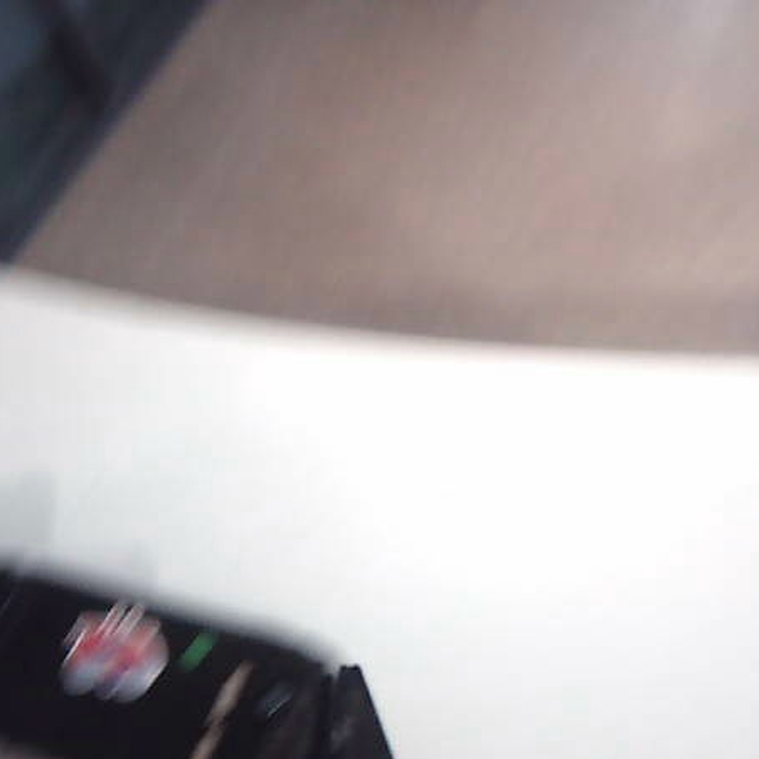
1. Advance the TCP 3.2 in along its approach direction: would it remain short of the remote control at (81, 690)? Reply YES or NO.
YES
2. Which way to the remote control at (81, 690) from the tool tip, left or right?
left
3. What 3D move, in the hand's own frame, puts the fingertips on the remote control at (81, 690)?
left by 5.5 in, down by 8.1 in, forward by 6.2 in
